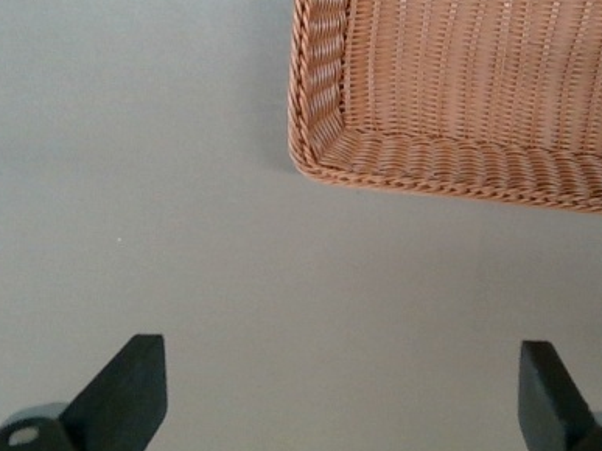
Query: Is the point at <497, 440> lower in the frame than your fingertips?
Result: Yes.
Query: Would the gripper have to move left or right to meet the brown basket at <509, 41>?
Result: The answer is right.
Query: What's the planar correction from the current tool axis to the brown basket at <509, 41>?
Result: It's 12.1cm to the right and 12.1cm up in the gripper's frame.
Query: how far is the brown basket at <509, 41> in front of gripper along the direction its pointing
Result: Roughly 37.4cm ahead of the tips.
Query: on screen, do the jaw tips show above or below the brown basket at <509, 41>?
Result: In the photo, the jaw tips are below the brown basket at <509, 41>.
